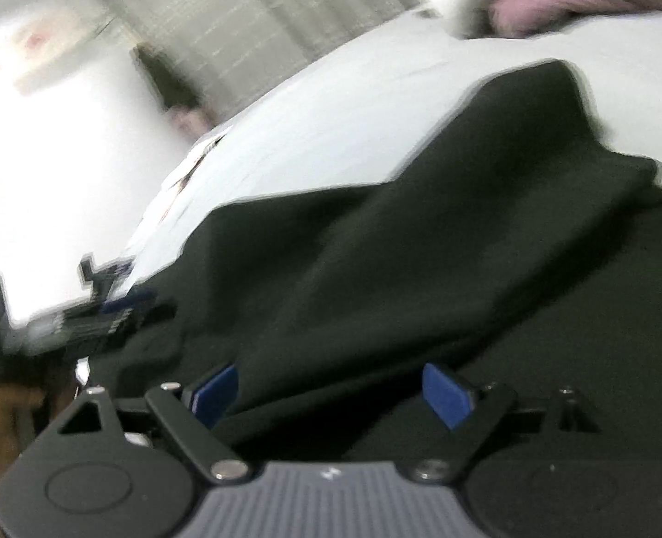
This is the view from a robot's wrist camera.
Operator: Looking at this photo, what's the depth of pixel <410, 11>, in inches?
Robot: 43.1 in.
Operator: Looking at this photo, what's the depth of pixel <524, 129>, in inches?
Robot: 7.1 in.
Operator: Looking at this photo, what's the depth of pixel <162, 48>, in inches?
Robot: 81.7 in.
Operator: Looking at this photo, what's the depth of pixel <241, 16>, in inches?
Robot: 75.0 in.
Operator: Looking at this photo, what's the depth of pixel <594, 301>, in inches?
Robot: 5.3 in.
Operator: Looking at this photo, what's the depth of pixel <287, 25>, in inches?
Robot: 76.8 in.
